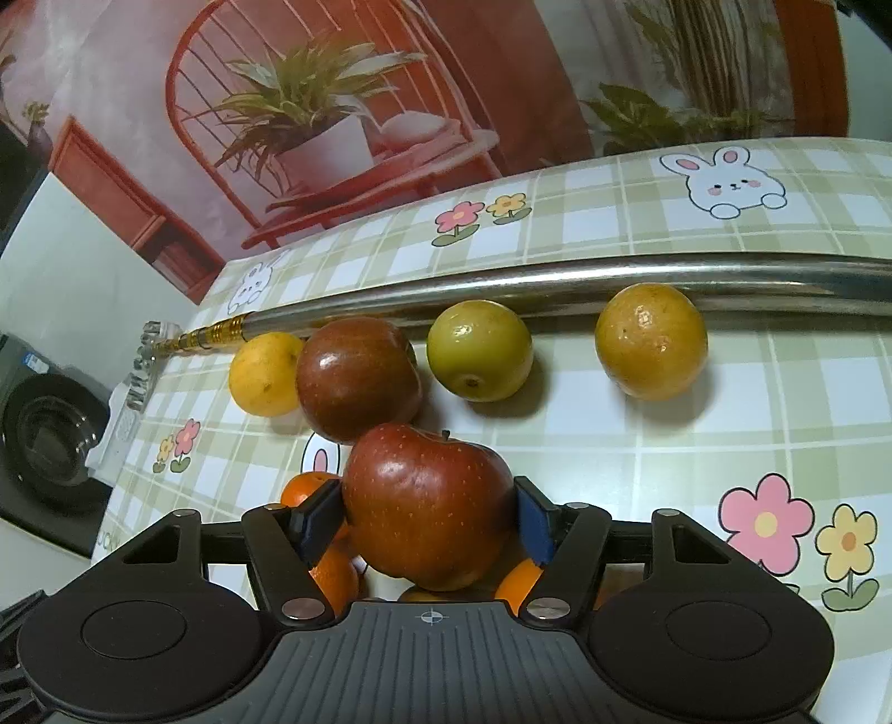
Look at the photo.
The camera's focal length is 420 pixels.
Rotating the image by a full turn, which half holds the orange fruit seen at (x=651, y=345), left or right? right
Which way could the apple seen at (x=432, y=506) slide in the image and risk hitting the orange fruit seen at (x=651, y=345), left or right? right
In a Cartesian frame with y pointing up over the image, would subtracting the y of the orange fruit seen at (x=651, y=345) from the y of the apple give a negative or positive number? negative
